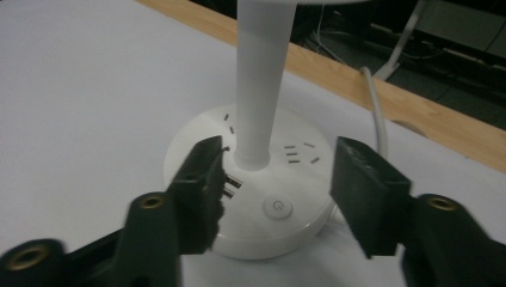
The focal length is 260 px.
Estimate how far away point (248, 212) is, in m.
0.147
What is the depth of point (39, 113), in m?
0.230
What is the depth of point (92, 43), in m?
0.313
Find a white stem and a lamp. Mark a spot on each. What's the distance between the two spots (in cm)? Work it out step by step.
White stem: pixel (264, 17), depth ≈ 9.8 cm
Lamp: pixel (278, 203), depth ≈ 15.1 cm
Gap across the image ≈ 8.4 cm
Depth gap = 15.1 - 9.8 = 5.3 cm
Straight-line distance = √(gap across the image² + depth gap²) = √(8.4² + 5.3²) = 9.9 cm
